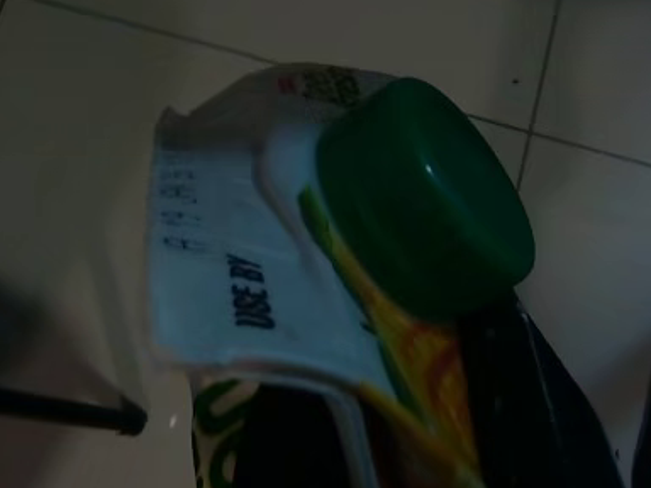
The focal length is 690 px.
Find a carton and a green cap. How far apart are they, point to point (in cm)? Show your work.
Carton: pixel (328, 309), depth ≈ 6.3 cm
Green cap: pixel (422, 197), depth ≈ 6.6 cm
Offset across the image ≈ 1.4 cm
Depth offset = 6.6 − 6.3 = 0.3 cm
Straight-line distance = √(offset across the image² + depth offset²) = √(1.4² + 0.3²) = 1.4 cm
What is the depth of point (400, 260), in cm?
6.8
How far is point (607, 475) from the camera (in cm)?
6.5
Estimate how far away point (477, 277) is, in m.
0.069
